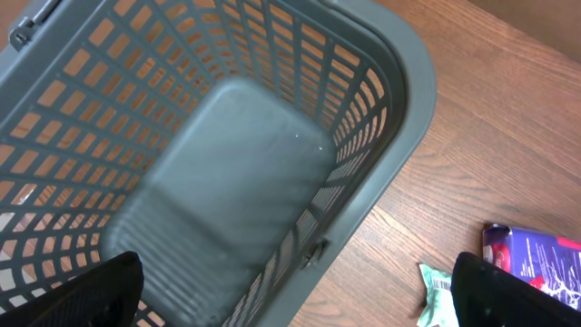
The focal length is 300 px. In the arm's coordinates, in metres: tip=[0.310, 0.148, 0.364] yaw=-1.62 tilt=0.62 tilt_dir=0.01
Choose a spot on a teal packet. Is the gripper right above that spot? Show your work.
Teal packet: pixel (438, 282)
Where the gripper would land: (301, 224)
Offset right in the picture ≈ 0.046 m
Offset up in the picture ≈ -0.004 m
Picture right, in the arm's axes = (cos(yaw), sin(yaw)) = (cos(-1.62), sin(-1.62)) = (-0.049, -0.999)
Picture up, in the arm's axes = (-sin(yaw), cos(yaw)) = (0.999, -0.049)
Move = offset right · picture right + offset up · picture up = 0.046 · (-0.049, -0.999) + (-0.004) · (0.999, -0.049) = (-0.006, -0.046) m
Target = tip + move = (0.310, 0.148) + (-0.006, -0.046) = (0.304, 0.102) m
Distance to move = √((-0.006)² + (-0.046)²) = 0.046 m
Lined up (within 0.02 m)? 0.046 ≥ 0.02, so no
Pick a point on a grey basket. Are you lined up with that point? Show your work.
Grey basket: pixel (297, 76)
Where the gripper would land: (301, 224)
Offset right in the picture ≈ -0.004 m
Offset up in the picture ≈ 0.178 m
Picture right, in the arm's axes = (cos(yaw), sin(yaw)) = (cos(-1.62), sin(-1.62)) = (-0.049, -0.999)
Picture up, in the arm's axes = (-sin(yaw), cos(yaw)) = (0.999, -0.049)
Move = offset right · picture right + offset up · picture up = -0.004 · (-0.049, -0.999) + 0.178 · (0.999, -0.049) = (0.178, -0.005) m
Target = tip + move = (0.310, 0.148) + (0.178, -0.005) = (0.488, 0.143) m
Distance to move = √(0.178² + (-0.005)²) = 0.178 m
Lined up (within 0.02 m)? 0.178 ≥ 0.02, so no
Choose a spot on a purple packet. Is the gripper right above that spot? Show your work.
Purple packet: pixel (533, 254)
Where the gripper would land: (301, 224)
Offset right in the picture ≈ 0.303 m
Offset up in the picture ≈ -0.035 m
Picture right, in the arm's axes = (cos(yaw), sin(yaw)) = (cos(-1.62), sin(-1.62)) = (-0.049, -0.999)
Picture up, in the arm's axes = (-sin(yaw), cos(yaw)) = (0.999, -0.049)
Move = offset right · picture right + offset up · picture up = 0.303 · (-0.049, -0.999) + (-0.035) · (0.999, -0.049) = (-0.050, -0.301) m
Target = tip + move = (0.310, 0.148) + (-0.050, -0.301) = (0.260, -0.153) m
Distance to move = √((-0.050)² + (-0.301)²) = 0.305 m
Lined up (within 0.02 m)? 0.305 ≥ 0.02, so no
